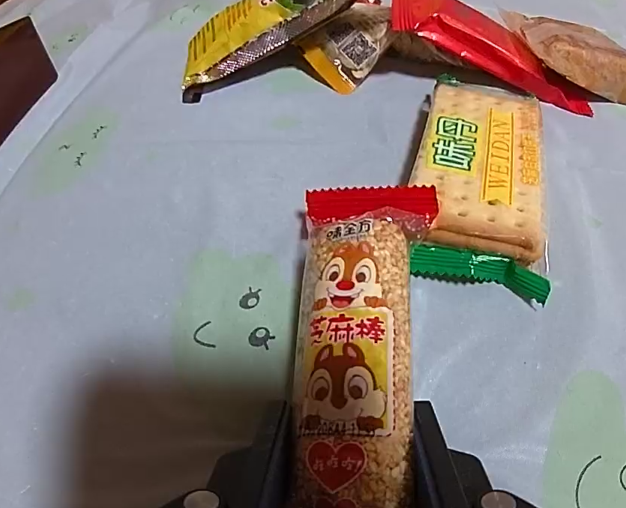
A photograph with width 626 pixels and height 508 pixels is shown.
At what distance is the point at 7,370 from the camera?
0.140 m

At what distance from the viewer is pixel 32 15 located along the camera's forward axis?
415 mm

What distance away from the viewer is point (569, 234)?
0.155 m

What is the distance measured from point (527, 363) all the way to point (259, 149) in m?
0.139

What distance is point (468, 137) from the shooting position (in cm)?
16.8

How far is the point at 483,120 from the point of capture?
0.174 meters

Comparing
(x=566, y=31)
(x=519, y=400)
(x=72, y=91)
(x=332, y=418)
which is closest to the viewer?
(x=332, y=418)

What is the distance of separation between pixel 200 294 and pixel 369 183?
0.078 m

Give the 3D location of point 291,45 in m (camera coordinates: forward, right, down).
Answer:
(0.260, -0.015, -0.127)

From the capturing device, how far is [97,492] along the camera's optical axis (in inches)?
4.43

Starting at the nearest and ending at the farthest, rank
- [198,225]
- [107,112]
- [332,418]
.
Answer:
[332,418] → [198,225] → [107,112]

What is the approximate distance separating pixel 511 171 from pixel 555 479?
4.15 inches

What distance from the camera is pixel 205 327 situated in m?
0.145

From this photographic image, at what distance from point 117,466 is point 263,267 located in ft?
0.268

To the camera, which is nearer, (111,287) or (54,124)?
(111,287)

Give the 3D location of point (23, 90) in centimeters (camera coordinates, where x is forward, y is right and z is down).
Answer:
(25.3, -19.6, -11.4)

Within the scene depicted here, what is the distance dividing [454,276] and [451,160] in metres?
0.044

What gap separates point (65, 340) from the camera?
0.480 feet

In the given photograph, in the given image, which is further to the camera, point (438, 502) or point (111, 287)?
point (111, 287)

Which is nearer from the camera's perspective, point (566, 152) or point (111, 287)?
point (111, 287)

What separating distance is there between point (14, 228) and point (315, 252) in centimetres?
15.7

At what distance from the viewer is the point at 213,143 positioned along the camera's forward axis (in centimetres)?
20.5

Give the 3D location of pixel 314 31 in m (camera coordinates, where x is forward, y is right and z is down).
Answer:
(0.229, -0.001, -0.121)
